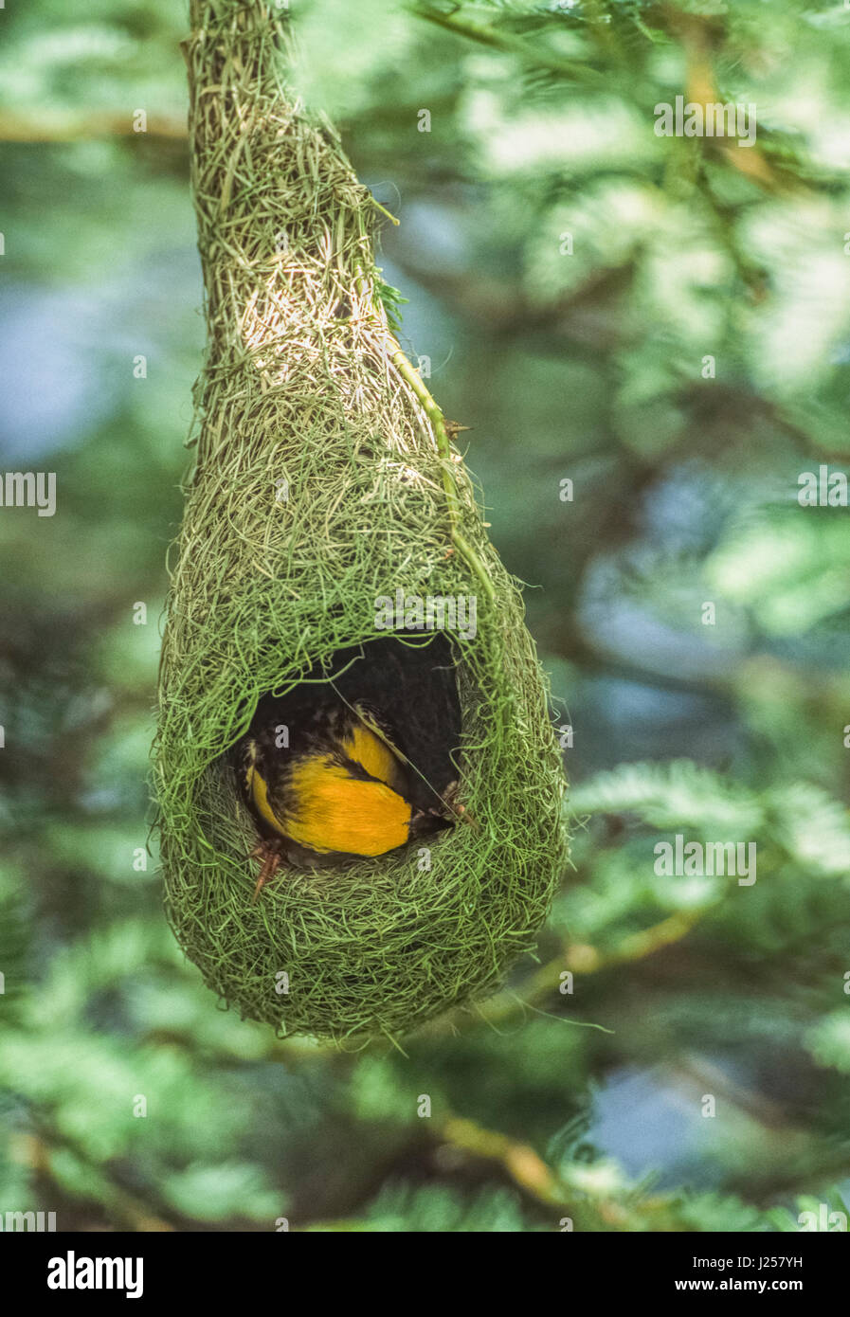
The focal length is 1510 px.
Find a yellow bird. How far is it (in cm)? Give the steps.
Position in the image: (347, 766)
Endpoints: (255, 851), (455, 685)
Size in pixels = √((455 − 255)² + (851 − 685)²) = 260 px
Real size ≈ 8.0 cm
Distance from the camera = focal length × real size ÷ size in pixels = 1510 × 8.0 ÷ 260 = 46.5 cm
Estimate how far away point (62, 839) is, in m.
0.63
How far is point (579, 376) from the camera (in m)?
0.65
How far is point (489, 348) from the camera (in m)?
0.64
